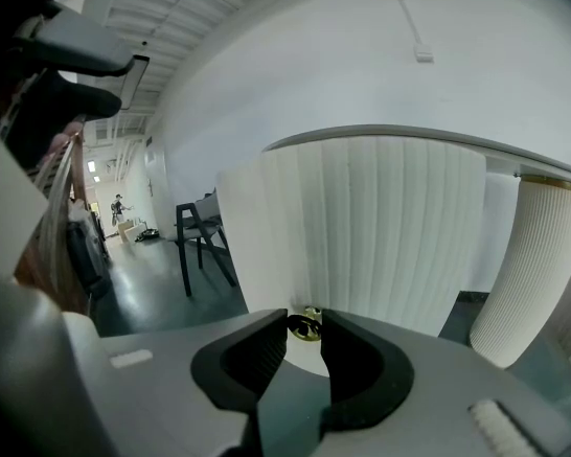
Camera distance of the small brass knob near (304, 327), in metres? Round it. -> The depth of the small brass knob near (304, 327) is 0.10 m.
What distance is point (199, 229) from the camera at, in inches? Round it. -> Measured from the camera, point (199, 229) is 36 in away.
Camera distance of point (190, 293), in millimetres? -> Measured from the camera, point (190, 293) is 1012 mm away.
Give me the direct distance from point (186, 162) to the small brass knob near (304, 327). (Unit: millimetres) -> As the crow flies, point (186, 162) to the small brass knob near (304, 327) is 2015 mm.
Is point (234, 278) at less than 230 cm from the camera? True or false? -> true
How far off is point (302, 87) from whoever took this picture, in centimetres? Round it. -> From where the picture was taken, point (302, 87) is about 73 cm away.
